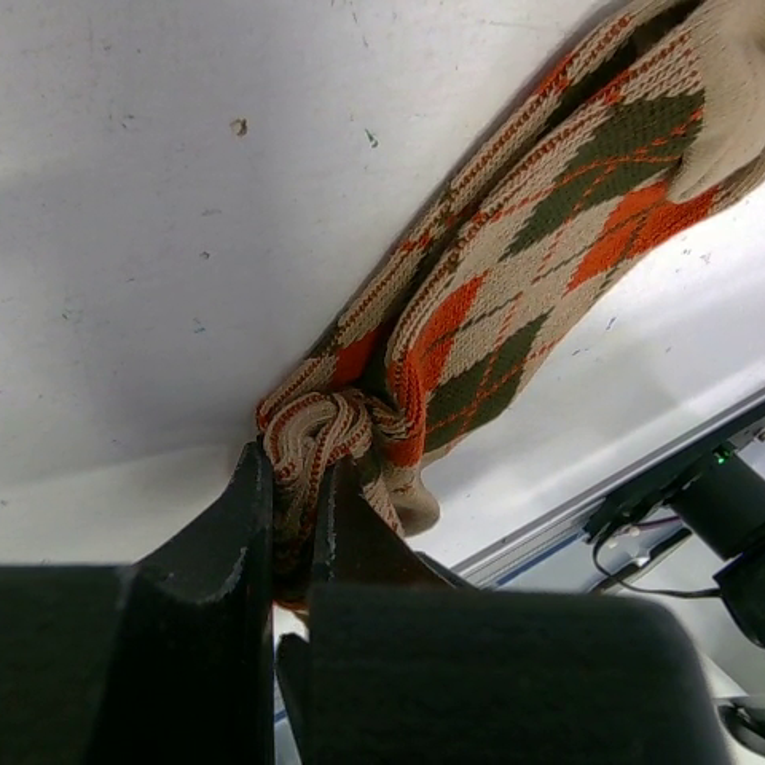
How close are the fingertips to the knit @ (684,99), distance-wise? The straight-line distance between the gripper tips and the knit @ (684,99) is 109 mm.
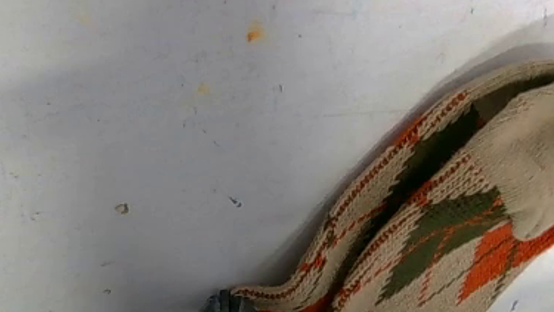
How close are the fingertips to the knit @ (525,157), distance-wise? The straight-line distance between the gripper tips and the knit @ (525,157) is 83 mm.
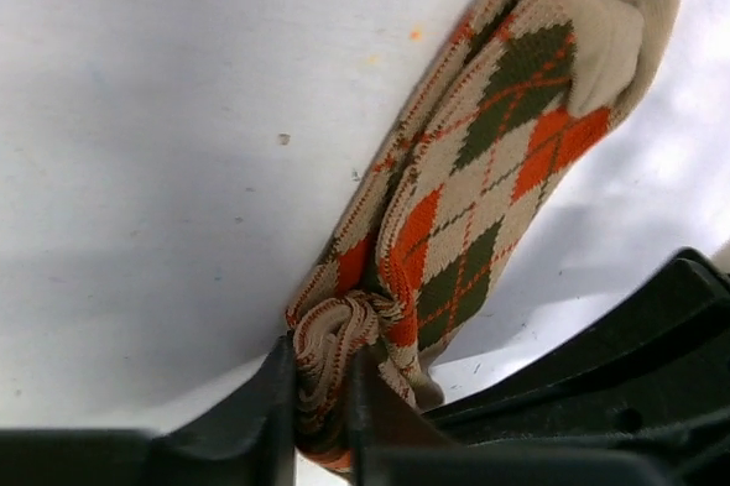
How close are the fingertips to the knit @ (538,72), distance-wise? The straight-line distance between the gripper tips and the knit @ (538,72) is 104 mm.
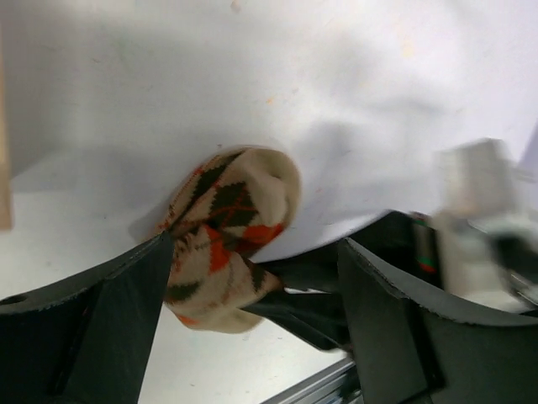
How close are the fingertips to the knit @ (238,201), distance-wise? The straight-line distance between the gripper tips and the knit @ (238,201) is 55 mm.
